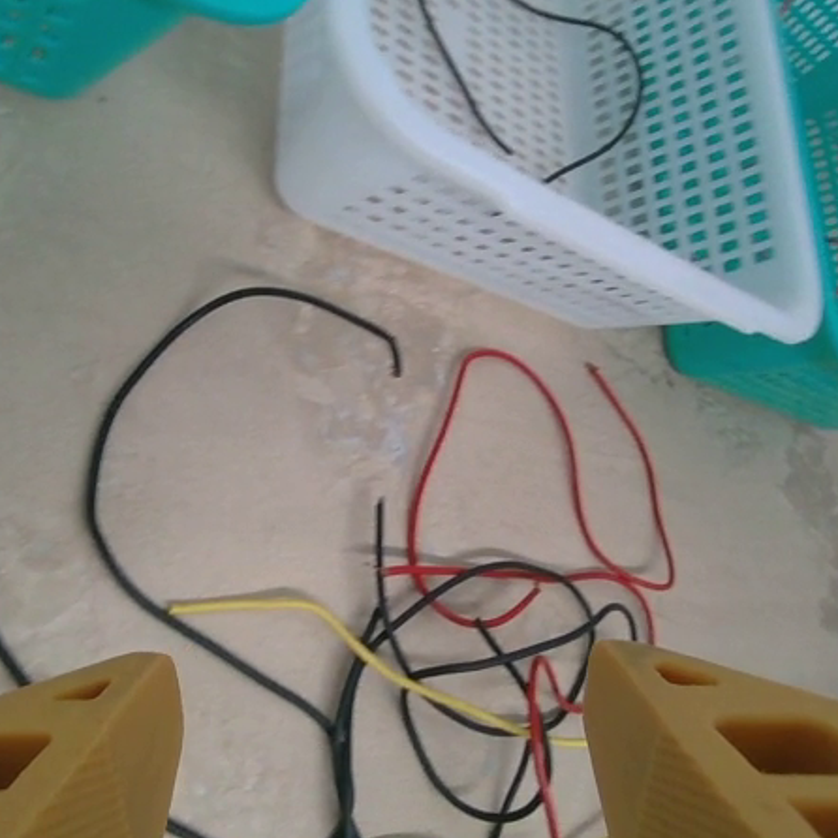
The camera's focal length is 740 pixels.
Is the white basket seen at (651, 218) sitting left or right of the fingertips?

right

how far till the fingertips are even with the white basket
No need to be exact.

around 13 inches

